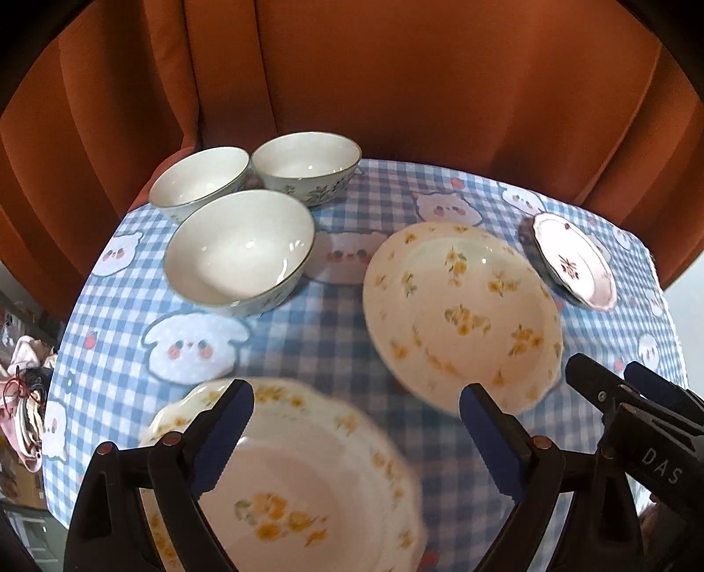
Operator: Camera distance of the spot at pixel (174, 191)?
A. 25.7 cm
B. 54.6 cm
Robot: A.
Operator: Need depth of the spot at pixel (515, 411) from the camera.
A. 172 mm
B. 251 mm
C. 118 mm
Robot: A.
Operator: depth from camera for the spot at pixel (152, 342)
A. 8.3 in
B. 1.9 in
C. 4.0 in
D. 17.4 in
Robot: A.
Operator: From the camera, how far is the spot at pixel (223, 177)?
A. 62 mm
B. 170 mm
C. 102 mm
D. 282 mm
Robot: D.
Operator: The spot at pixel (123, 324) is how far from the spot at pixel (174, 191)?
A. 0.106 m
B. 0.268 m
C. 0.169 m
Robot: C.
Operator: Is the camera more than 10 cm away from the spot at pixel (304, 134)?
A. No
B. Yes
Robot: B.
